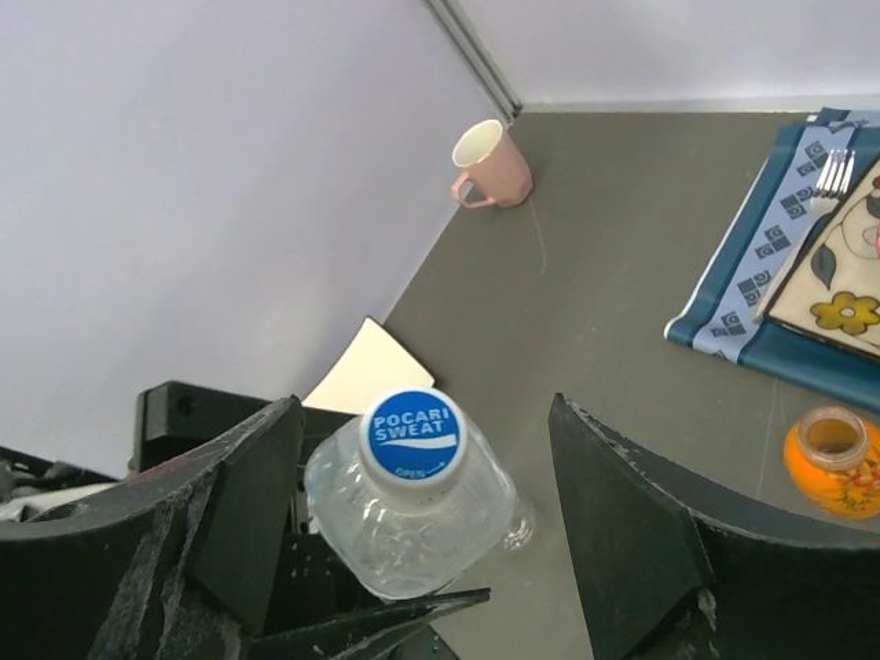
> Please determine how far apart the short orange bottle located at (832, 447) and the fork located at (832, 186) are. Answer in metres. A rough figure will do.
about 0.31 meters
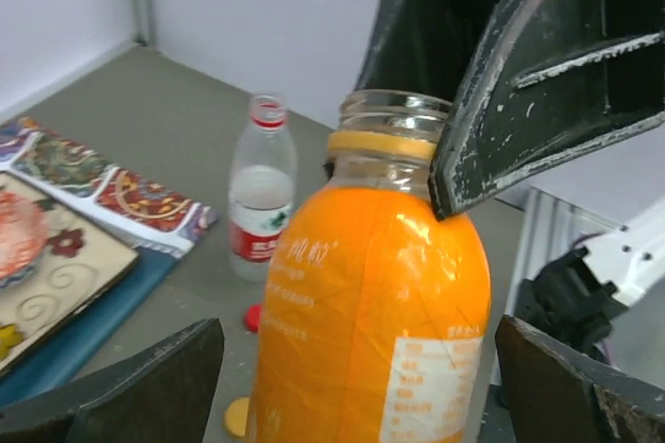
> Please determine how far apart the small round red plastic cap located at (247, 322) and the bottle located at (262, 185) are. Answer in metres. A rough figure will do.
about 0.16 meters
